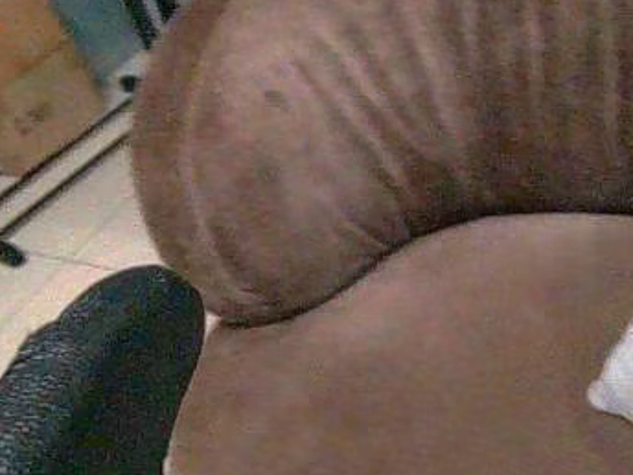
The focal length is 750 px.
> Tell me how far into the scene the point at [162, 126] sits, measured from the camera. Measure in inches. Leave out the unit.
25.7
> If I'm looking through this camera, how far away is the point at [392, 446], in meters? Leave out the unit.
0.556
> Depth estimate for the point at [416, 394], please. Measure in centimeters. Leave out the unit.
58.7
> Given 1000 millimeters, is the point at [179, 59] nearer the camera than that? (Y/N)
Y
